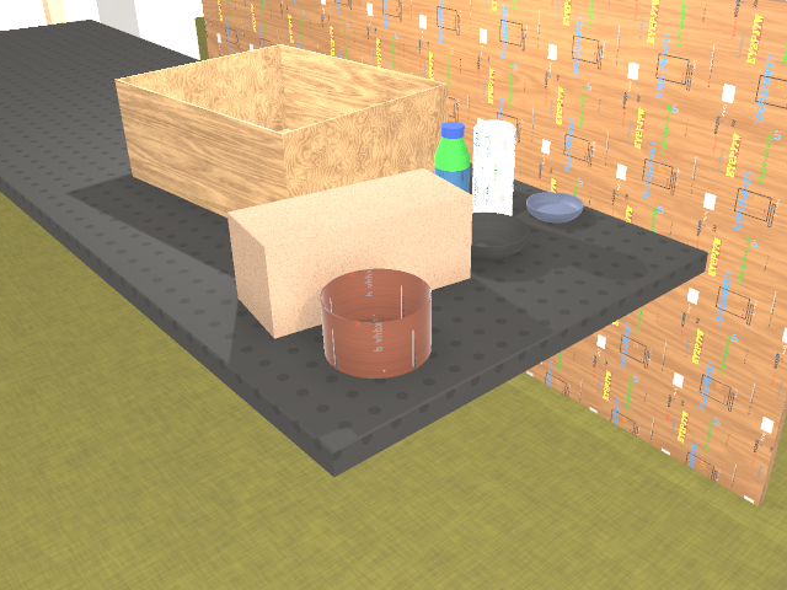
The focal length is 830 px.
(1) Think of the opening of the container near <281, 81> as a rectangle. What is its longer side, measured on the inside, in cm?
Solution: 36 centimetres
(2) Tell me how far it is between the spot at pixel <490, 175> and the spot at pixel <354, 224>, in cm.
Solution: 26 centimetres
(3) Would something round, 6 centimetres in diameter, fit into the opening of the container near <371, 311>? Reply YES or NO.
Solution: YES
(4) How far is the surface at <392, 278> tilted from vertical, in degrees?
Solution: 0 deg
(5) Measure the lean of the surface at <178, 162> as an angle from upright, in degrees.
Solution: 0 deg
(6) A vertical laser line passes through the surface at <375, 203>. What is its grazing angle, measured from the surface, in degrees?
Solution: 90 deg
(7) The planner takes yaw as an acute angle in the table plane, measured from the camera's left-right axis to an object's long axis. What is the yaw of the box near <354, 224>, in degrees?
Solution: 30 deg
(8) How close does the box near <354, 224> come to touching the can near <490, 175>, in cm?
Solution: 9 centimetres
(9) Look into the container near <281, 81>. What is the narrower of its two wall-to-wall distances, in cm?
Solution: 29 centimetres
